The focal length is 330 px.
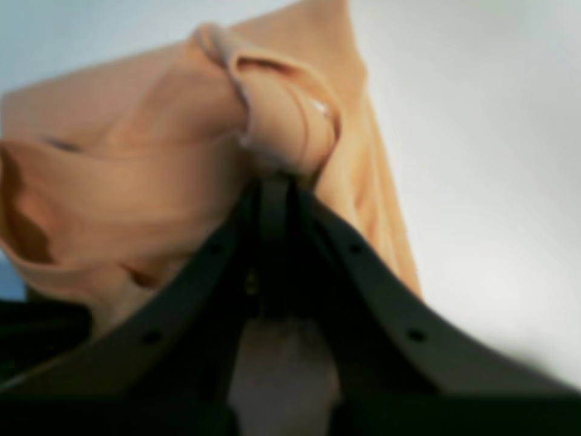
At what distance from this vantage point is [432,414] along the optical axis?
38 millimetres

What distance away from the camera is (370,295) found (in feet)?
0.225

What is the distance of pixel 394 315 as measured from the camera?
0.208 feet

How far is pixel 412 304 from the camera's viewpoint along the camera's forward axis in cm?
6.7

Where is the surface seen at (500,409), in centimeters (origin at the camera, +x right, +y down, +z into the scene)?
(2.5, 2.2, 3.9)

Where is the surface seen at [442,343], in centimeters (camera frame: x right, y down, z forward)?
(2.6, 2.1, 5.7)

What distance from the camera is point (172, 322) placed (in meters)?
0.062

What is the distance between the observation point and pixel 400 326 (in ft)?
0.199

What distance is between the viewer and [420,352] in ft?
0.181

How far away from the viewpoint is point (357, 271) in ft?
0.249
